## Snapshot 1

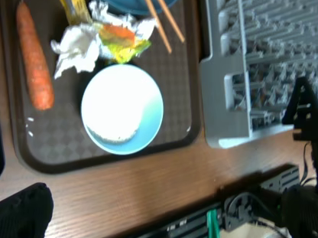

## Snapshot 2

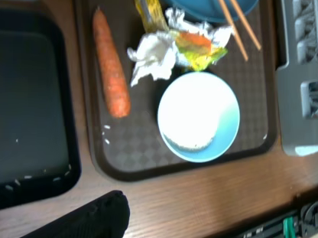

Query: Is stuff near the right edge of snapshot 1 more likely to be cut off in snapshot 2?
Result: Yes.
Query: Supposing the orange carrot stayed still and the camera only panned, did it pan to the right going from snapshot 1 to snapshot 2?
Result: No.
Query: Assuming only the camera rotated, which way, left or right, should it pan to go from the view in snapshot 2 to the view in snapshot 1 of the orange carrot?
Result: Right.
